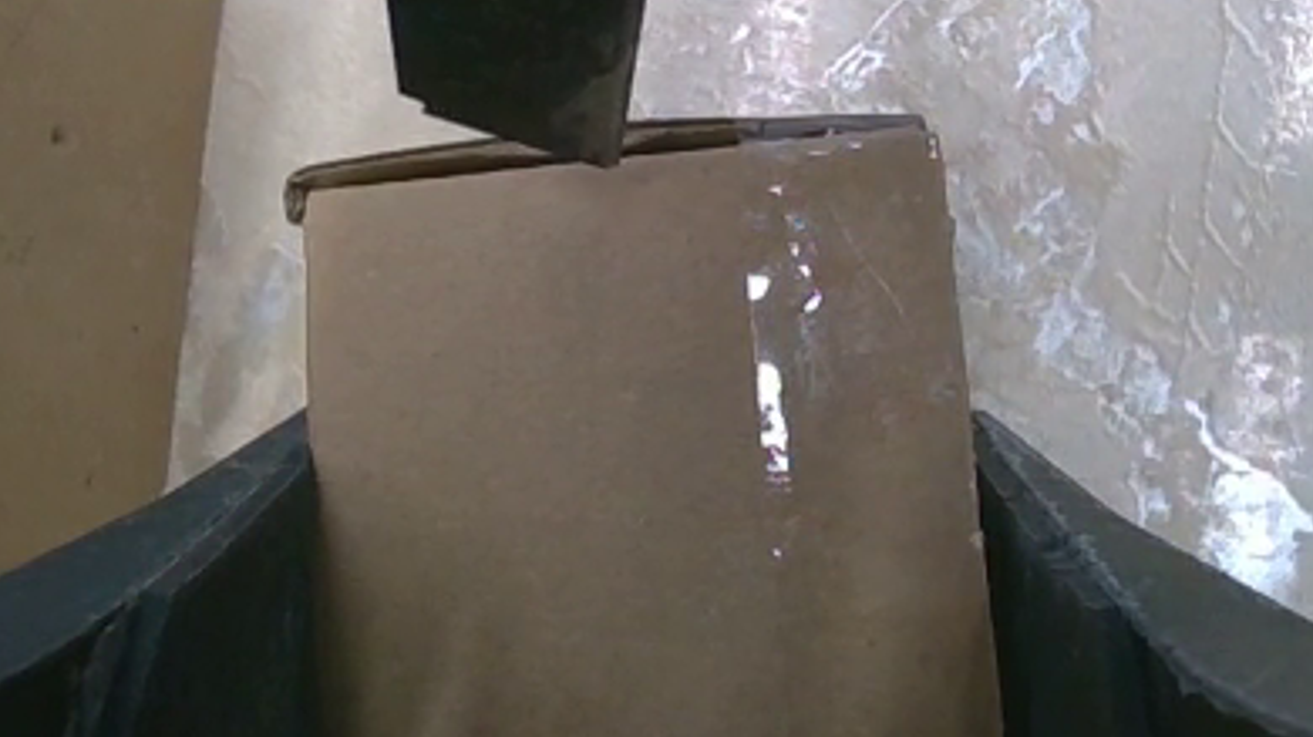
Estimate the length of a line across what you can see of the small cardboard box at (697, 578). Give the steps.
Real size ≈ 5.6 cm
Endpoints: (329, 596), (981, 565)
Apparent size = sqrt((981 - 329)^2 + (596 - 565)^2) = 653 px
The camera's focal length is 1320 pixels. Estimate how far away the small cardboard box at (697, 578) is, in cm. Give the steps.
Distance = focal length * real size / apparent size = 1320 * 5.6 / 653 = 11.3 cm
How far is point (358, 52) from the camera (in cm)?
23.5
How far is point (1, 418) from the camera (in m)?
0.183
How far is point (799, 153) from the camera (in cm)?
11.7
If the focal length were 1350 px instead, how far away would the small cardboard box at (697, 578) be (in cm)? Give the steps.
Distance = focal length * real size / apparent size = 1350 * 5.6 / 653 = 11.6 cm
